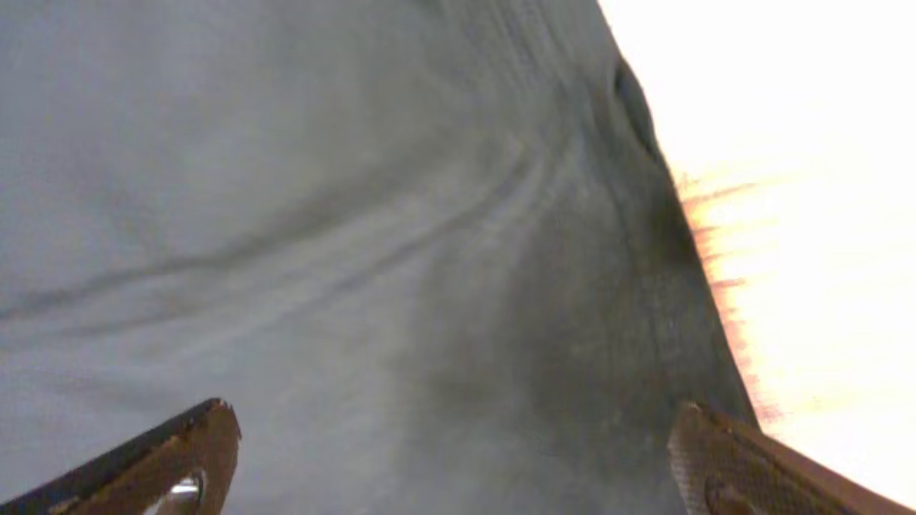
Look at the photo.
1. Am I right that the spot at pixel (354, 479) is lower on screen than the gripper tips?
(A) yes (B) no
(A)
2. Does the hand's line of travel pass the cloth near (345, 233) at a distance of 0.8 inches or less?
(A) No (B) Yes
(A)
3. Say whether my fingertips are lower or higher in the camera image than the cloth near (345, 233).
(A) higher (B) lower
(B)
